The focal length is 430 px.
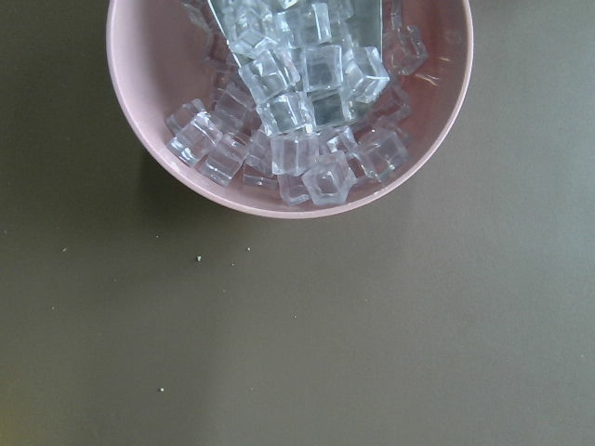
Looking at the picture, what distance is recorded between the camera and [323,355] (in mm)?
326

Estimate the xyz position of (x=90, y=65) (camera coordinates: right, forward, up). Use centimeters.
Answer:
(-15.9, 32.9, 12.0)

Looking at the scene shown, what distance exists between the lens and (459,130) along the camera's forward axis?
33.9cm

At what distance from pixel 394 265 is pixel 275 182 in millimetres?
115

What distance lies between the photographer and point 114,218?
1.062ft

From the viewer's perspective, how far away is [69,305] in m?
0.319

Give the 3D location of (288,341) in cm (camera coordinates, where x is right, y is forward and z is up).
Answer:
(-0.8, 32.5, -9.1)

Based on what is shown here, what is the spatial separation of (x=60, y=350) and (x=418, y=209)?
29.0 cm

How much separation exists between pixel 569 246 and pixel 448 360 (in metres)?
0.132

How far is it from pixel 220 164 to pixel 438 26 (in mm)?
160

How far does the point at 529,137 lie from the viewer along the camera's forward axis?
34.1 cm

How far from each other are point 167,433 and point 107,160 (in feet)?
0.687

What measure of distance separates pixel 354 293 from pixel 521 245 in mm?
136

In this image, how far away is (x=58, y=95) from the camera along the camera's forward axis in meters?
0.327

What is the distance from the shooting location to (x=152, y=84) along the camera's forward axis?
0.266 m

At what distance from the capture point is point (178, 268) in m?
0.324

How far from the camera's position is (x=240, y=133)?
27.8cm

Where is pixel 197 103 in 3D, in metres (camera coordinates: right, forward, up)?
(-0.067, 0.283, 0.078)
